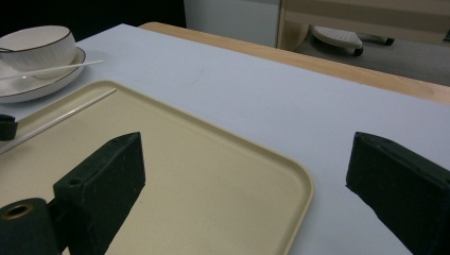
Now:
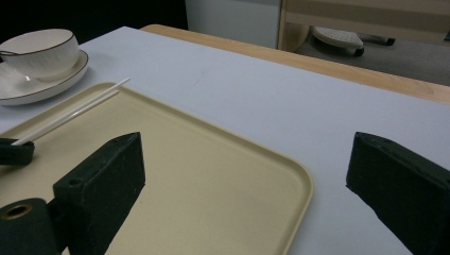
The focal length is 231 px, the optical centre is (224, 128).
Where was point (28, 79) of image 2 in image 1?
[23, 76]
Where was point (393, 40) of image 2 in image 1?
[392, 40]
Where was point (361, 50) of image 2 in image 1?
[360, 50]
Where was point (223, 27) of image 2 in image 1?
[222, 25]
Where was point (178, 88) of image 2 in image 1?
[177, 87]
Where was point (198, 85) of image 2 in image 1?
[197, 84]
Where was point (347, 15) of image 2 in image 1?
[347, 14]
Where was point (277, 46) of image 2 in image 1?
[276, 45]
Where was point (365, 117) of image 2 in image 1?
[366, 117]
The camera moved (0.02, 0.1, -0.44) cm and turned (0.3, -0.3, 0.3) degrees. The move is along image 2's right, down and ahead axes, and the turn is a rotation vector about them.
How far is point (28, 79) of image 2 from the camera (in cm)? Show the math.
In image 1: (23, 76)
Lens distortion: small
Without the rotation = (23, 76) rotated by (-0.3, 0.3, -0.3) degrees = (25, 79)
Parallax in x = 25 - 28 = -3 px, too small to triangulate
Depth ~ 42.1 cm
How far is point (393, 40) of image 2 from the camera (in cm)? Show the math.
In image 1: (392, 40)
Lens distortion: small
Without the rotation = (392, 40) rotated by (-0.3, 0.3, -0.3) degrees = (393, 40)
Parallax in x = 393 - 393 = 0 px, too small to triangulate
Depth ~ 162.7 cm
